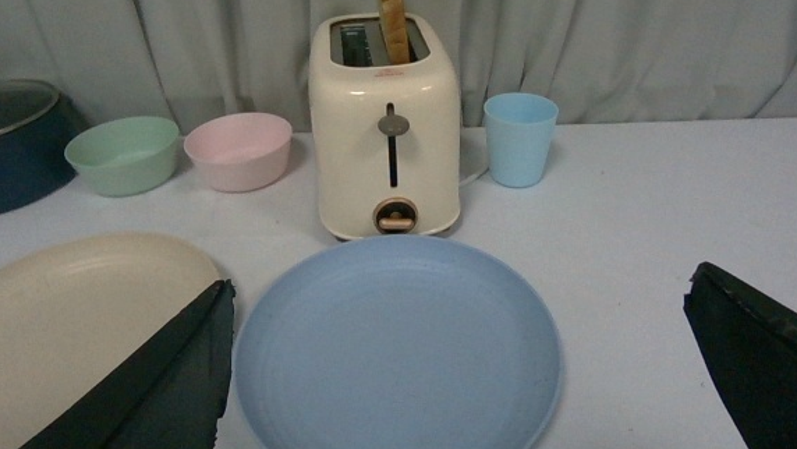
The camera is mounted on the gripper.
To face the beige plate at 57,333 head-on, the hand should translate 27.0 cm to the left and 26.2 cm down.
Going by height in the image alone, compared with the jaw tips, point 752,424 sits lower.
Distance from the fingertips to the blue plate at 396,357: 32.5 cm.
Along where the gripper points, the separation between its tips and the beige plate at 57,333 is 22.5 cm.
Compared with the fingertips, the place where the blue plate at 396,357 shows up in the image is lower.
